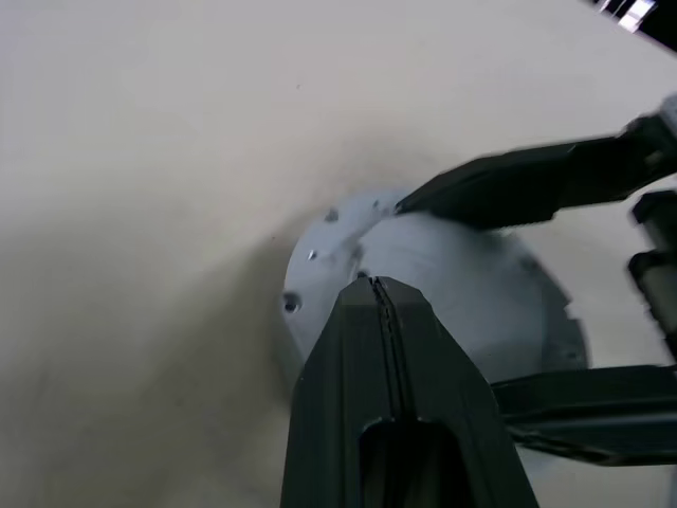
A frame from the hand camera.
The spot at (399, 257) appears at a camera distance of 12.1 cm.
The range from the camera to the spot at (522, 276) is 12.8 cm.
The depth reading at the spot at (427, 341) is 6.7 cm.
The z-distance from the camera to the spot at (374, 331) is 6.8 cm.
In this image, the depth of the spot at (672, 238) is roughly 11.9 cm.
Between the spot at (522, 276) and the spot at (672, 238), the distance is 4.3 cm.
